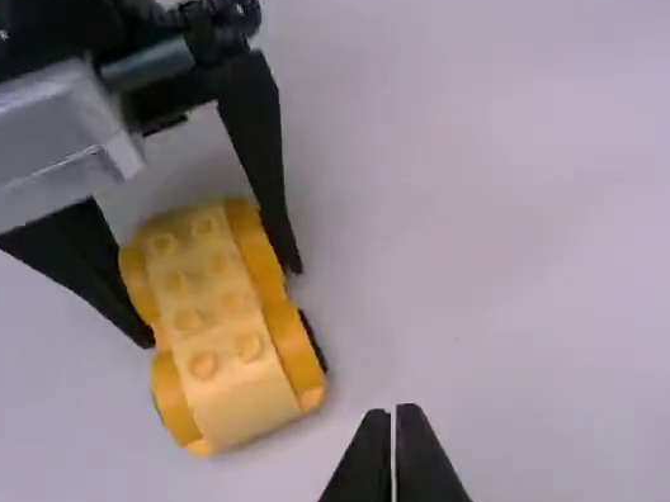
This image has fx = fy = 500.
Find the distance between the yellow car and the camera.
It's roughly 17.3 centimetres from the lens.
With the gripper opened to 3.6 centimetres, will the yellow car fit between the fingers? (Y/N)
N.
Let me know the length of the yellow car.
Estimated 9.2 centimetres.
